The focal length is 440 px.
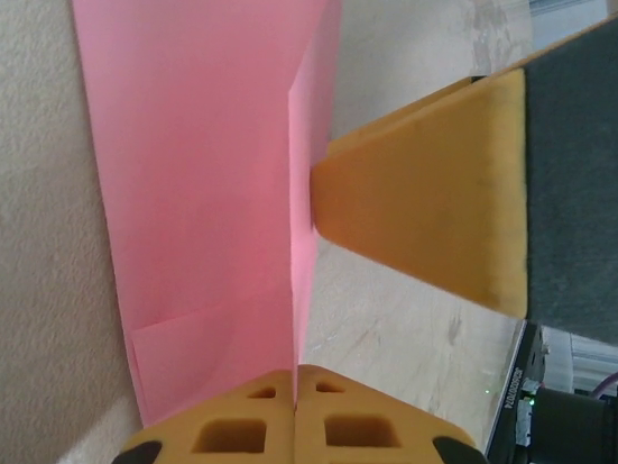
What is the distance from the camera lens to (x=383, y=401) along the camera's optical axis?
0.075 metres

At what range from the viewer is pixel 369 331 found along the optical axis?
7.44 inches

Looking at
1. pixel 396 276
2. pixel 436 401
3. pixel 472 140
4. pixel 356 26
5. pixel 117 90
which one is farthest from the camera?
pixel 436 401

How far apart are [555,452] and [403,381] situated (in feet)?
0.723

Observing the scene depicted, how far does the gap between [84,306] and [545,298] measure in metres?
0.086

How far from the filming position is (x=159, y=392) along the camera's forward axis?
10.3cm

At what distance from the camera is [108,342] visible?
9.5 cm

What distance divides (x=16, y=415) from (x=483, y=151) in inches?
3.70

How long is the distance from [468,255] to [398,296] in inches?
5.81

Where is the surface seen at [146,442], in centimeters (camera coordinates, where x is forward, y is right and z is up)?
(6.3, -2.4, -3.1)

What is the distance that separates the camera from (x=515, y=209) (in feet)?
0.206

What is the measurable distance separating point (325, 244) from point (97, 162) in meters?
0.089

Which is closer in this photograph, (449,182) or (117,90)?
(449,182)

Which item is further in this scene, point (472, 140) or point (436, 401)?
point (436, 401)

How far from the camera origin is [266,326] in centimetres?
11.5

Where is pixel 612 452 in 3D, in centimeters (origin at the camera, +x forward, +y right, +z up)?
(32.7, 22.0, -15.9)

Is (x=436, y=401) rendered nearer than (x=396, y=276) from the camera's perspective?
No

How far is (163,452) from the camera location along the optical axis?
0.060 m

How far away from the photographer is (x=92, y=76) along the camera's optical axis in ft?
0.294

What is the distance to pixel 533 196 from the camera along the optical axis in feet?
0.205

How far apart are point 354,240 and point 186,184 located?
0.047 metres

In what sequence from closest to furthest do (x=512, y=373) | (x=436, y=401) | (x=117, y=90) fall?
(x=117, y=90), (x=436, y=401), (x=512, y=373)

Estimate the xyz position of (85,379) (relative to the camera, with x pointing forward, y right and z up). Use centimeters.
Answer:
(9.1, -4.7, -3.1)
